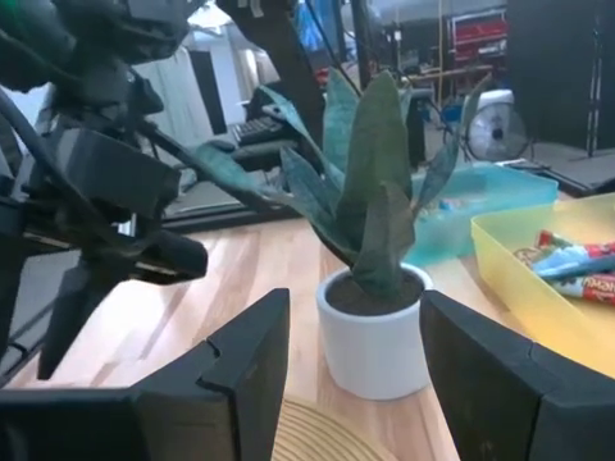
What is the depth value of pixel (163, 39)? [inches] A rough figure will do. About 12 in from the camera.
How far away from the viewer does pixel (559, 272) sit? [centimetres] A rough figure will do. About 40 cm.
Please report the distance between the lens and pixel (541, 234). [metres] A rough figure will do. Roughly 0.45 m.
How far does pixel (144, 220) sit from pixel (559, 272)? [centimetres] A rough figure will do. About 38 cm apart.
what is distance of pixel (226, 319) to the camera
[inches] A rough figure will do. It's about 19 in away.
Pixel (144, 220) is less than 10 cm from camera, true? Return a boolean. False
